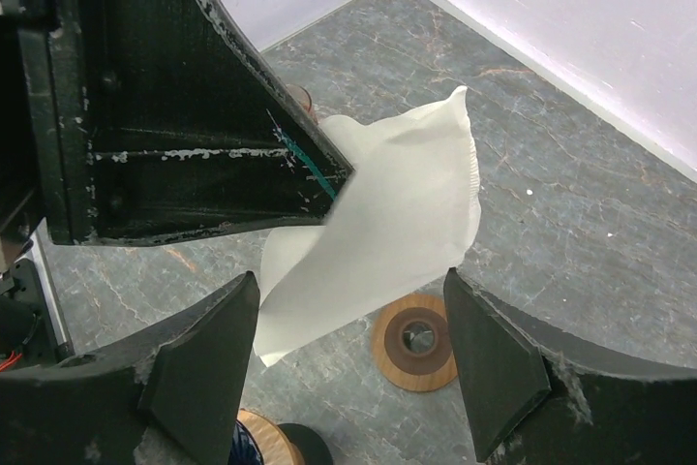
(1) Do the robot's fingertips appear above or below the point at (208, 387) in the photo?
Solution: Above.
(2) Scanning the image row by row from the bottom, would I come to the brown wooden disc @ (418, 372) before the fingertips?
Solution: Yes.
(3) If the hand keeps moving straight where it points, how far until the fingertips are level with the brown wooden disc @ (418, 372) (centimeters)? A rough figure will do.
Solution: 7 cm.
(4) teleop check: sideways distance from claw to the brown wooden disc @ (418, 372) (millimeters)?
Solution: 64 mm to the right.
